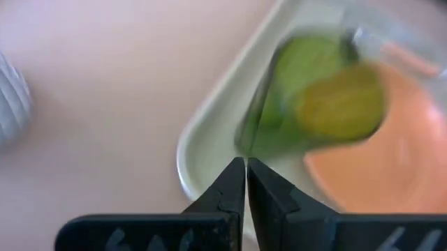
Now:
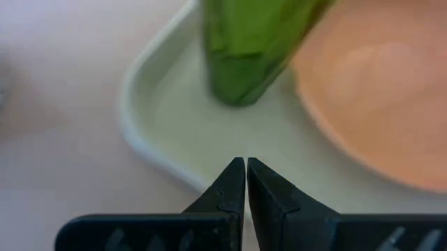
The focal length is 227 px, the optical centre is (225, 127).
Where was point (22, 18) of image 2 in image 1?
[16, 27]
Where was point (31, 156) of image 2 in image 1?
[44, 146]
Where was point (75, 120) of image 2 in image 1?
[77, 115]
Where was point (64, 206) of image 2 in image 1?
[77, 183]
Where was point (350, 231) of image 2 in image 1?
on the gripper
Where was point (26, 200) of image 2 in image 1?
[45, 180]
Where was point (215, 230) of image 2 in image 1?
on the gripper
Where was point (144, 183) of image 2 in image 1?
[138, 162]
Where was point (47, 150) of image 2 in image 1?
[57, 141]
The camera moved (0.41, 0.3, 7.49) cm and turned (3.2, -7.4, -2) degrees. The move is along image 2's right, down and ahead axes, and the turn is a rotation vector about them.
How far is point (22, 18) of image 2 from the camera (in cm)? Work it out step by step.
Same point in image 1: (16, 27)
Lens distortion: small
Without the rotation = (16, 27) rotated by (-3.2, 7.4, 2) degrees = (71, 45)
Parallax in x = 71 − 22 = 49 px
Pixels from centre = 71 − 225 = -154 px
Depth = (focal length × move right − pixels from centre × move ahead) ÷ parallax = (227 × 0.41 − (-154) × 7.49) ÷ 49 = (93.07 − (-1153.46)) ÷ 49 = 1246.53 ÷ 49 = 25.4 cm
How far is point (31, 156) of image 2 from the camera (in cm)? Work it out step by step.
Same point in image 1: (44, 146)
Lens distortion: small
Without the rotation = (44, 146) rotated by (-3.2, 7.4, 2) degrees = (86, 151)
Parallax in x = 86 − 31 = 55 px
Pixels from centre = 86 − 225 = -139 px
Depth = (focal length × move right − pixels from centre × move ahead) ÷ parallax = (227 × 0.41 − (-139) × 7.49) ÷ 55 = (93.07 − (-1041.11)) ÷ 55 = 1134.18 ÷ 55 = 20.6 cm
